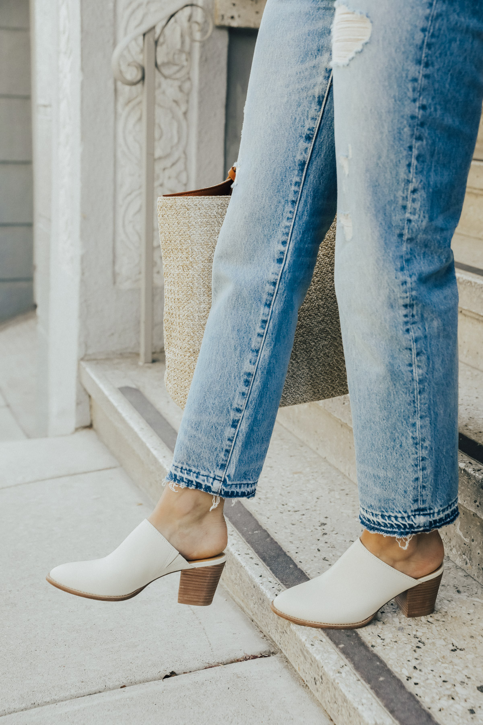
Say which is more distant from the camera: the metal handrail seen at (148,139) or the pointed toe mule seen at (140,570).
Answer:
metal handrail
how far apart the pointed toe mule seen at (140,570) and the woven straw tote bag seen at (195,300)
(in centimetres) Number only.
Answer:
40.8
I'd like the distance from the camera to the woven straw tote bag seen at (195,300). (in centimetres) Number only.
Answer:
155.9
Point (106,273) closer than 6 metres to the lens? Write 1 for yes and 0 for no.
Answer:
1
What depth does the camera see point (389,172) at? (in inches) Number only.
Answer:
48.8
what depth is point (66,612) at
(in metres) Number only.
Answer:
1.600
